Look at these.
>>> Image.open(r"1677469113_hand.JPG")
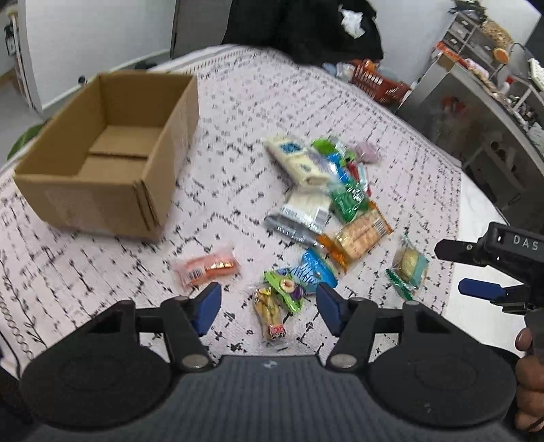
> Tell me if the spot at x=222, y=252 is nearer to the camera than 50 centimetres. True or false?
true
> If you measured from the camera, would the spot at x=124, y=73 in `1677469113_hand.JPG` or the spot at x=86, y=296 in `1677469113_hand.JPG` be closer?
spot at x=86, y=296 in `1677469113_hand.JPG`
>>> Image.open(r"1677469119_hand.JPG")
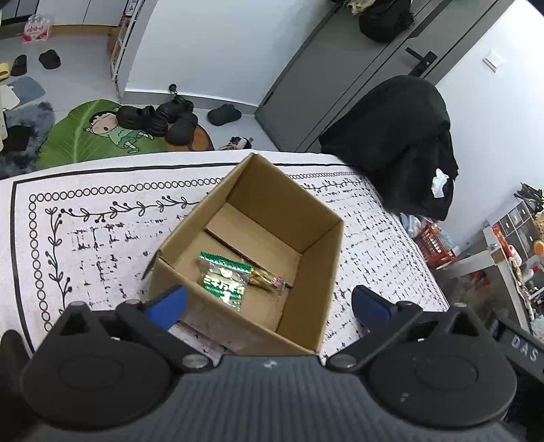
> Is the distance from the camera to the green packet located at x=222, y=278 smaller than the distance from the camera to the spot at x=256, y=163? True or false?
true
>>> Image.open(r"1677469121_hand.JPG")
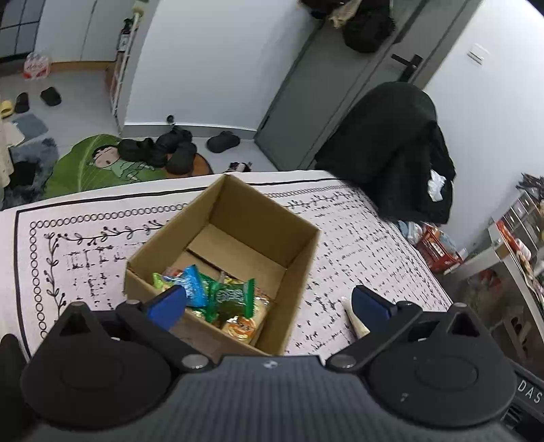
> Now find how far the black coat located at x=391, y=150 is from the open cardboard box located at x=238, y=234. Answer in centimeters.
47.2
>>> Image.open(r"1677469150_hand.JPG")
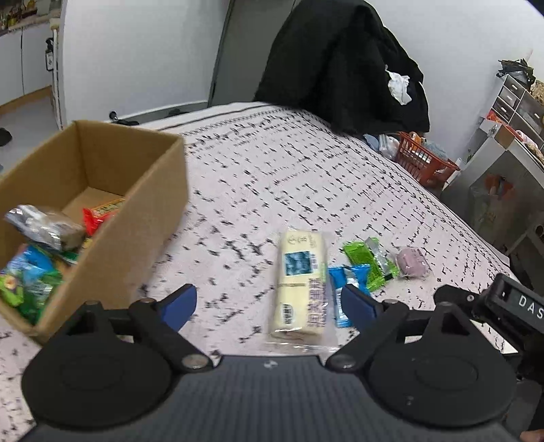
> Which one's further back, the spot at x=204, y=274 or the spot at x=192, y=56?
spot at x=192, y=56
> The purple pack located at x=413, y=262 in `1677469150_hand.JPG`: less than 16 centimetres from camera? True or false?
false
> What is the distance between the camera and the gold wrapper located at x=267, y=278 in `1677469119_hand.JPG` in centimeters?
31.2
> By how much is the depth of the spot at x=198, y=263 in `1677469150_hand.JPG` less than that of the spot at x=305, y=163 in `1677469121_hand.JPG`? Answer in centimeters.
121.6
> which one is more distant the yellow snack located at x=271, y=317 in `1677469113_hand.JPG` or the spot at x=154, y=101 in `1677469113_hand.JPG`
spot at x=154, y=101 in `1677469113_hand.JPG`
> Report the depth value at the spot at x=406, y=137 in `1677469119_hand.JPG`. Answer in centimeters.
56.6
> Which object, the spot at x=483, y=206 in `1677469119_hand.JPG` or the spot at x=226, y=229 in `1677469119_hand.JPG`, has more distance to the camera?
spot at x=483, y=206 in `1677469119_hand.JPG`
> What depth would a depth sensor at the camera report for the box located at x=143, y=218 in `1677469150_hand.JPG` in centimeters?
16.8
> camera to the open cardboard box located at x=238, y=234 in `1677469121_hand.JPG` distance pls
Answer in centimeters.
38.7
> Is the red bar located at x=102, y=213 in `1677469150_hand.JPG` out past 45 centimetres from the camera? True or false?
false
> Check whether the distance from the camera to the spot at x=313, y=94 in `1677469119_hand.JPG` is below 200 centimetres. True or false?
true
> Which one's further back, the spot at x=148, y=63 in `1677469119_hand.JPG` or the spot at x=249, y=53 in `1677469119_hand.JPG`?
spot at x=249, y=53 in `1677469119_hand.JPG`
